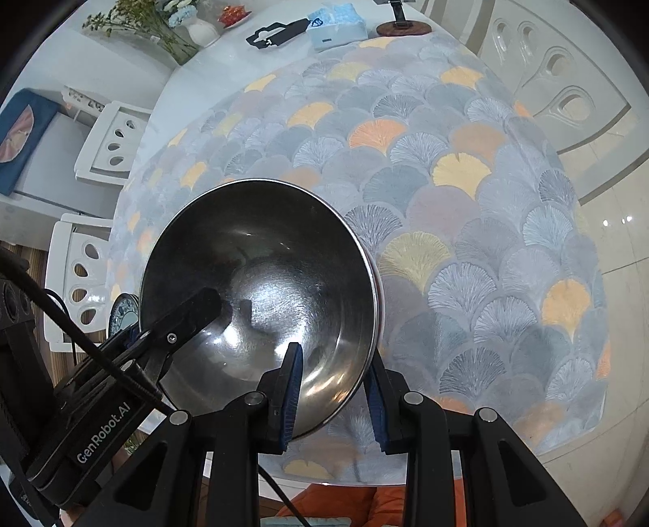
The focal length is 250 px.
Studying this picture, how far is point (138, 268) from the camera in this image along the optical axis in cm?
33.5

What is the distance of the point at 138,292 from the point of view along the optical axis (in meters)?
0.327

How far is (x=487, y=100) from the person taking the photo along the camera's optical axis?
0.166 metres

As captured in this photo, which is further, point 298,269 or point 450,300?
point 450,300

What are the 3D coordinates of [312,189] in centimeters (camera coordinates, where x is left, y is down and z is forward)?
(1.3, -9.5, 22.9)

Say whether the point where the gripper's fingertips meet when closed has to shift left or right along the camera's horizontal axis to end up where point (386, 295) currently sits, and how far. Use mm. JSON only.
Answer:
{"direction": "right", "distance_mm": 46}

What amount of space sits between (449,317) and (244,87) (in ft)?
1.448

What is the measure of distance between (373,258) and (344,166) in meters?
0.097

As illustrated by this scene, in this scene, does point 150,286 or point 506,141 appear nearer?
point 150,286

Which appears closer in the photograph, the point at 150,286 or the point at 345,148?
the point at 150,286

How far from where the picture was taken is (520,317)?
15.0 cm

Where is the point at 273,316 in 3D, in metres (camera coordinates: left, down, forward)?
(0.032, 0.018, 0.150)

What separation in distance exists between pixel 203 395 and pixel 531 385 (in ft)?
0.769

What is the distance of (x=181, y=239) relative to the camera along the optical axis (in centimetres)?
11.6

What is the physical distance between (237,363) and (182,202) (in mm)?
284

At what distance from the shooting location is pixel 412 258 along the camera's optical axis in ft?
0.617

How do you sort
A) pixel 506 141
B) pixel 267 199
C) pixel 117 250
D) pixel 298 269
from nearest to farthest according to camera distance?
pixel 267 199 → pixel 298 269 → pixel 506 141 → pixel 117 250

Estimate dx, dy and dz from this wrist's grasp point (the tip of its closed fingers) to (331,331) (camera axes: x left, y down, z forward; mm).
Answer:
(-2, -12, 6)

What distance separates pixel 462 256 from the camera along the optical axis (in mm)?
173

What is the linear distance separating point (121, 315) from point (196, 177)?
261 millimetres

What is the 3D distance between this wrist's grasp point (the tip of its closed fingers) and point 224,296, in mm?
71

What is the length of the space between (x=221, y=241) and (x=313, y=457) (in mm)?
210

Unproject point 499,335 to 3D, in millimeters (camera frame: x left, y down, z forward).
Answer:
(-132, 37, 156)

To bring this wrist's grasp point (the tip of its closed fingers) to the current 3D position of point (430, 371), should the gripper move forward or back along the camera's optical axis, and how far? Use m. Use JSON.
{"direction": "forward", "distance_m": 0.043}

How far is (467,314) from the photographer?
167mm

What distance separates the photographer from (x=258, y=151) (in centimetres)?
26.4

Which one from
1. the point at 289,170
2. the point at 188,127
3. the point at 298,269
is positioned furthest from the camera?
the point at 188,127
